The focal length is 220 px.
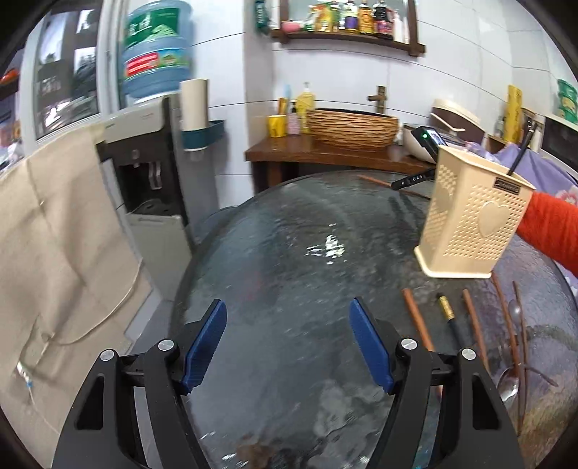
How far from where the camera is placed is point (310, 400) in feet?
0.473

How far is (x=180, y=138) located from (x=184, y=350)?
698mm

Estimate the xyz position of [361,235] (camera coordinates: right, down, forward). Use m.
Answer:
(0.109, -0.011, 0.324)

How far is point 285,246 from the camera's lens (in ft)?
0.994

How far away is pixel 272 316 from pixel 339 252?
0.427ft

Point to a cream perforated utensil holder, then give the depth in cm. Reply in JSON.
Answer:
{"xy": [470, 217], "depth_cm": 18.5}

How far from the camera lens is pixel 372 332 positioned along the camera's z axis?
84mm

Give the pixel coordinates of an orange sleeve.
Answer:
(553, 231)

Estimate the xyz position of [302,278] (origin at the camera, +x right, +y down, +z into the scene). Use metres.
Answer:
(0.016, 0.042, 0.256)

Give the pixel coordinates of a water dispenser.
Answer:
[145,173]

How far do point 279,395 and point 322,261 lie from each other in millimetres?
171

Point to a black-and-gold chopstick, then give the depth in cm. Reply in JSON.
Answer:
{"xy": [450, 314], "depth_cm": 19.1}

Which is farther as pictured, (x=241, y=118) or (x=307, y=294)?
(x=241, y=118)

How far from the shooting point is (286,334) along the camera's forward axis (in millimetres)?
197

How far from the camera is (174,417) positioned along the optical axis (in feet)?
0.132

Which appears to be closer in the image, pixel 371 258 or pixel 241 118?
pixel 371 258

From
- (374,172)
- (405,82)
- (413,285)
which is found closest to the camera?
(413,285)

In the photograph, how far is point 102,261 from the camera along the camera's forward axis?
641mm

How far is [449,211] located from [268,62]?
106.9 cm

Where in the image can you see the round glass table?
(289, 224)

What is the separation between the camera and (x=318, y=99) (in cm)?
96.1

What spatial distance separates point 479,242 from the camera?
0.660ft
